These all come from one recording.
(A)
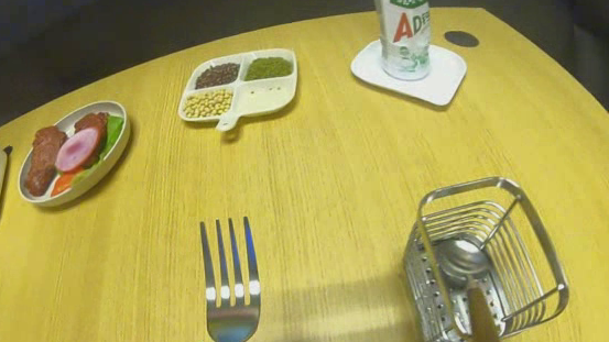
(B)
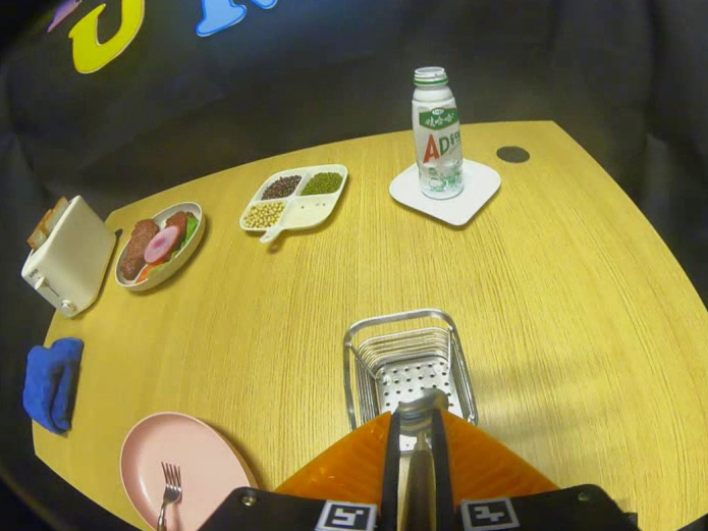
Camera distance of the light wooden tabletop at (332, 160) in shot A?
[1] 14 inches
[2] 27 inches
[1] 14 inches
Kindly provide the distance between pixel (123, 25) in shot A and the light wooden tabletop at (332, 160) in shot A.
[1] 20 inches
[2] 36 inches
[1] 20 inches
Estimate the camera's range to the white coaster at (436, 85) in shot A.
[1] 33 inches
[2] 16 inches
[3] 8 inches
[2] 16 inches
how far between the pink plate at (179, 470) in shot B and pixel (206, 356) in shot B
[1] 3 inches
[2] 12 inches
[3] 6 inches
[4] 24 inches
[3] 6 inches
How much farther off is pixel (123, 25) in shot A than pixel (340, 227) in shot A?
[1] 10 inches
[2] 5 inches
[1] 10 inches
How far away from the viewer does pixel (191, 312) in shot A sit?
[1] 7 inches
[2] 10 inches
[2] 10 inches
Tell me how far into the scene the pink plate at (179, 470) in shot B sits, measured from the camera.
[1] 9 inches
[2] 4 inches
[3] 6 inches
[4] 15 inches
[1] 9 inches
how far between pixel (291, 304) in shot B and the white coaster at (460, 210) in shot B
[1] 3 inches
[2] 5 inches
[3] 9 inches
[3] 9 inches
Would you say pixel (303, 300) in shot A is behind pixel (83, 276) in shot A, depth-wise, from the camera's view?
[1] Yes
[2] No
[2] No
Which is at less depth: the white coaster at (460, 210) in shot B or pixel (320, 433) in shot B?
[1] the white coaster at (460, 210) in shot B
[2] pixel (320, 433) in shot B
[2] pixel (320, 433) in shot B
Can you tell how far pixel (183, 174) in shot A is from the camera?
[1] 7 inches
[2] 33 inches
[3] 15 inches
[3] 15 inches
